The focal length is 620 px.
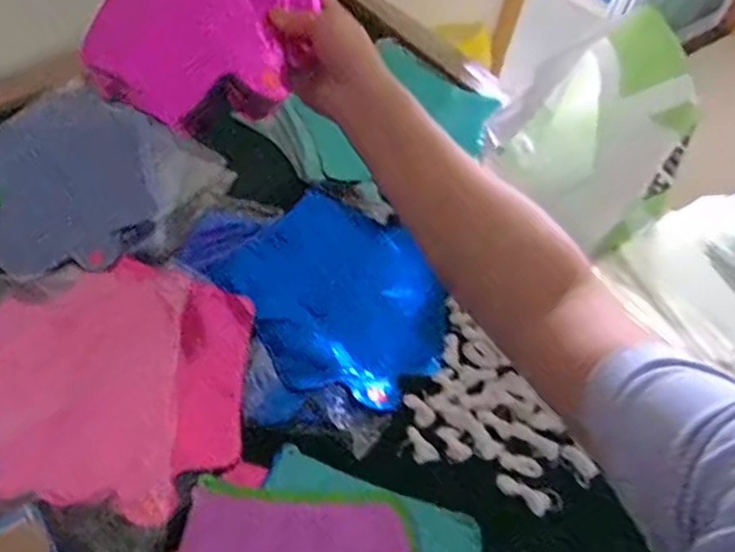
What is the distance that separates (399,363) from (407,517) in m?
0.140

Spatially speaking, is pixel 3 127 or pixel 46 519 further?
pixel 3 127

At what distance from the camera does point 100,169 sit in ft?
2.187

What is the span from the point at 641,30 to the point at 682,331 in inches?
10.42

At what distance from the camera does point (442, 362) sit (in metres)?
0.586

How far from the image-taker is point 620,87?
620 millimetres

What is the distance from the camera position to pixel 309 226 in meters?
0.683

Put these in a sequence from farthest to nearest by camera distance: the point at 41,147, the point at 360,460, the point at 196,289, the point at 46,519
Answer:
the point at 41,147 → the point at 196,289 → the point at 360,460 → the point at 46,519

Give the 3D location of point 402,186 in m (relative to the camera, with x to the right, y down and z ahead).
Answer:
(0.025, -0.067, 0.495)

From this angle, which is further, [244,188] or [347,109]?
[244,188]

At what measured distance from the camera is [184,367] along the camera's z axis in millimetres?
530

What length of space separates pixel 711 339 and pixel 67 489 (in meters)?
0.544

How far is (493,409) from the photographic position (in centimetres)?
57.2

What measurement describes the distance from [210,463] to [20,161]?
0.425 metres

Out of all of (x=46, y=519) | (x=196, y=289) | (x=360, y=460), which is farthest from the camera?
(x=196, y=289)

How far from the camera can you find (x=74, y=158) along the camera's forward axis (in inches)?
26.36

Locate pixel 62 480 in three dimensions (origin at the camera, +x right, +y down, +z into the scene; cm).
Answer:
(-24.7, 16.6, 46.0)

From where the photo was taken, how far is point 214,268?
2.040 ft

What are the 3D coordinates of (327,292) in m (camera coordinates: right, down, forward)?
(-0.041, 0.017, 0.627)

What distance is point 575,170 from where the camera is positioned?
0.655 meters

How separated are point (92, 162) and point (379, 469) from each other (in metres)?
0.457

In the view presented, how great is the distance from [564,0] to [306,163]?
7.041 ft

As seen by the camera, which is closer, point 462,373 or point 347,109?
point 347,109
